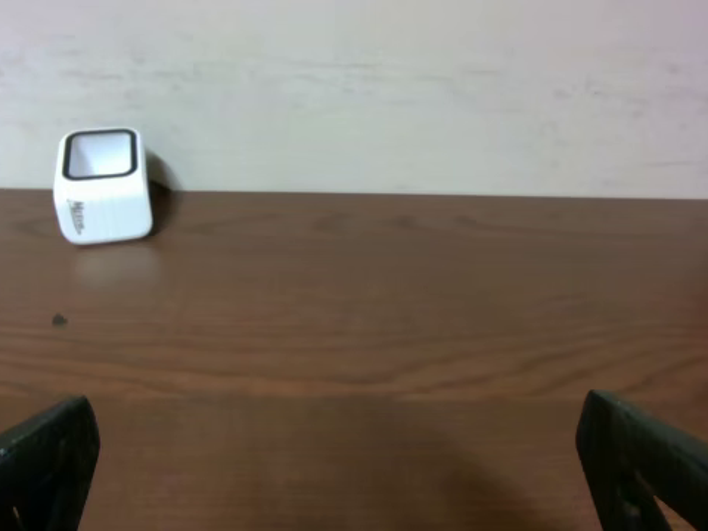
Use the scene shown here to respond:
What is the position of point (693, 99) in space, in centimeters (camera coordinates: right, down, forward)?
(39.2, -19.2, 56.7)

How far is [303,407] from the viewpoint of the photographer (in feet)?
1.012

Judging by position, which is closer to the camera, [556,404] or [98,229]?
[556,404]

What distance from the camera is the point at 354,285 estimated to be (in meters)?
0.434

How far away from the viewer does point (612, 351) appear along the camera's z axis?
37.1 cm

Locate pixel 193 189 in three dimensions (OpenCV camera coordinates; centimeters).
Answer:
(-20.5, -9.7, 60.1)

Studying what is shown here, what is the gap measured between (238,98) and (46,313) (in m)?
0.308

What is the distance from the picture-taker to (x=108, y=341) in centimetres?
35.4

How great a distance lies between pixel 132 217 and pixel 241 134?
170 mm

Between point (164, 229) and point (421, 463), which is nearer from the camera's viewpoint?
point (421, 463)

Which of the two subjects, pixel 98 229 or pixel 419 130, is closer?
pixel 98 229

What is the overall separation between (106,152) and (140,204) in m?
0.083

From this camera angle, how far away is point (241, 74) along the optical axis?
1.736 ft

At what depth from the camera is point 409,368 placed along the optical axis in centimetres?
34.6

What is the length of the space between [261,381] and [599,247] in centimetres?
38.4

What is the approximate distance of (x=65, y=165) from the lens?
1.521 feet

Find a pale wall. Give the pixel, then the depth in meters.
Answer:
(335,90), 0.542 meters

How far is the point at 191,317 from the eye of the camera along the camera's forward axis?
1.257 feet
